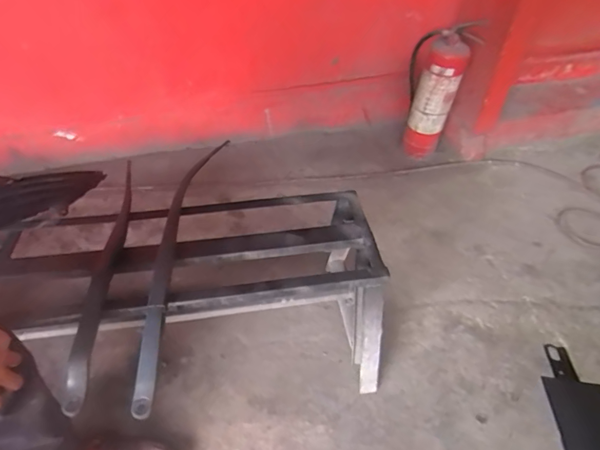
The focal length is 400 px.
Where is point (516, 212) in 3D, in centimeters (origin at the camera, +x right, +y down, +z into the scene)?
(75.1, -4.3, 137.5)

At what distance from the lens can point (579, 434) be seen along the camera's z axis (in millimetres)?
464

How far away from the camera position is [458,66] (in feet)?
4.16

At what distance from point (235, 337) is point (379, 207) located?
653 millimetres

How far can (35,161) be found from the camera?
140.1 cm

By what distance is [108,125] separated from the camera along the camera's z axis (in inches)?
55.85

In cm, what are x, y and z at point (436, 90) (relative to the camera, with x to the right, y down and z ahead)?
(45.2, -44.8, 131.9)

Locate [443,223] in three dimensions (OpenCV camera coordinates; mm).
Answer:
(480, -3, 1326)

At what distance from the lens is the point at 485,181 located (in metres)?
1.50

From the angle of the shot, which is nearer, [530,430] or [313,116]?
[530,430]

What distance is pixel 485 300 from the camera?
114.0 cm

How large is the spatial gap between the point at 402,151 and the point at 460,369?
83.8cm

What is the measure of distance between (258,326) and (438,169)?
35.38 inches

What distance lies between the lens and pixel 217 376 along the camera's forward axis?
990mm

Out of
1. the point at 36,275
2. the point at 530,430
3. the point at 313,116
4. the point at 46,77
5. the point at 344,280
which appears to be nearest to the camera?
the point at 344,280

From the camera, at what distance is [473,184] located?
1.49m

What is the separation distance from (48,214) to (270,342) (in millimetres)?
611

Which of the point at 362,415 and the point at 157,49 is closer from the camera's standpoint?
the point at 362,415

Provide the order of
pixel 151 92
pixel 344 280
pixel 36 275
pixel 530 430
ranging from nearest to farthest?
1. pixel 344 280
2. pixel 530 430
3. pixel 36 275
4. pixel 151 92

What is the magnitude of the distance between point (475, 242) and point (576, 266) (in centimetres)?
30.3

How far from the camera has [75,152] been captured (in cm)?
143.2

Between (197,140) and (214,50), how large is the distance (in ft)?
1.11

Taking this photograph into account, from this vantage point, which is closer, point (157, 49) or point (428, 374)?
point (428, 374)
